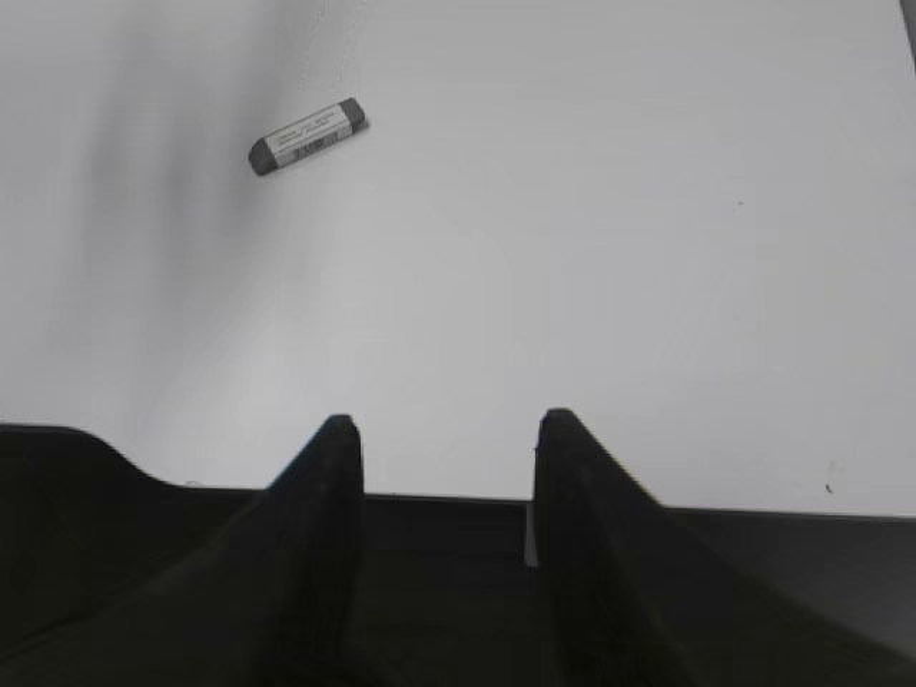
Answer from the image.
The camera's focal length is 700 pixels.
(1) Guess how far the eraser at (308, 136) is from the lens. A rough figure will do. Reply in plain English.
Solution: The eraser at (308, 136) appears at a camera distance of 369 millimeters.
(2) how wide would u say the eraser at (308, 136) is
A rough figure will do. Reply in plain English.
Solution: The eraser at (308, 136) is approximately 18 millimeters in width.
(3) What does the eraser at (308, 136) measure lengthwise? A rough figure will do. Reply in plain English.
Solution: Tip to tip, the eraser at (308, 136) measures about 66 millimeters.
